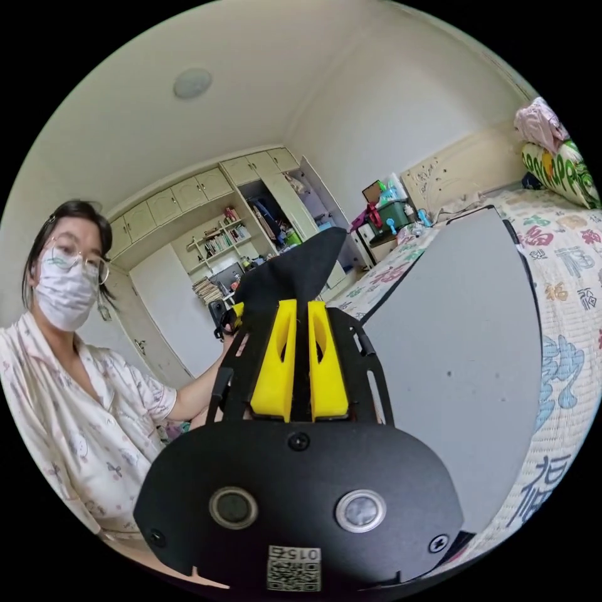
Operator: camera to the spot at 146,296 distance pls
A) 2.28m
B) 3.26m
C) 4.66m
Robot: B
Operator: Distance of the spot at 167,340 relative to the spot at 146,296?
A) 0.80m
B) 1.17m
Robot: B
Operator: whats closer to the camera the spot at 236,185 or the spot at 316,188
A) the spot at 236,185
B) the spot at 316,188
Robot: A
